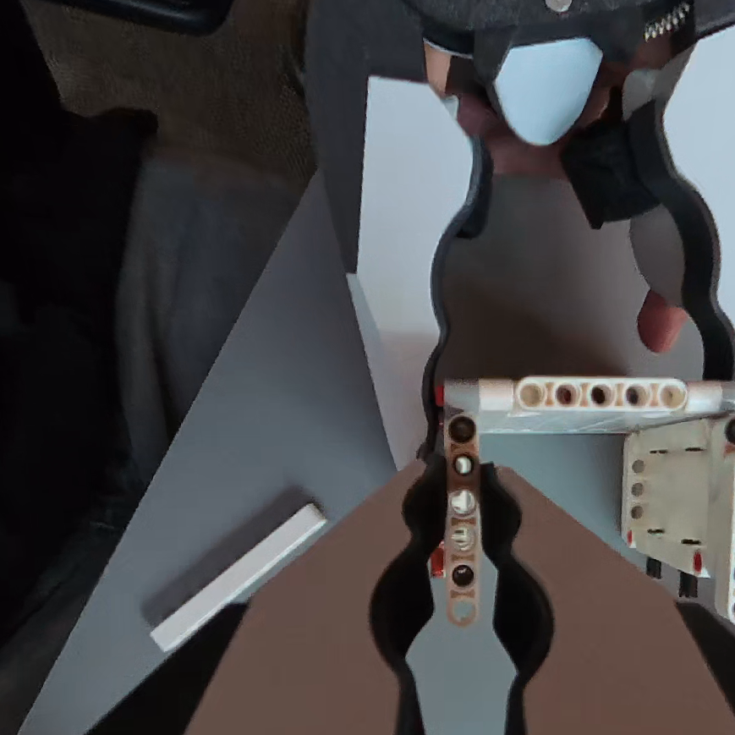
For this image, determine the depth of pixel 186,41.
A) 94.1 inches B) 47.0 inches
B
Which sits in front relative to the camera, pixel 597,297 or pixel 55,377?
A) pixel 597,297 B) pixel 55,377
A
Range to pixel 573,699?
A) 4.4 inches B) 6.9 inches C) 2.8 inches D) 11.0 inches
C
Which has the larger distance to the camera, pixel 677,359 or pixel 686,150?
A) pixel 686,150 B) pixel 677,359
B
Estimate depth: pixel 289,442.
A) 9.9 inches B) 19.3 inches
A
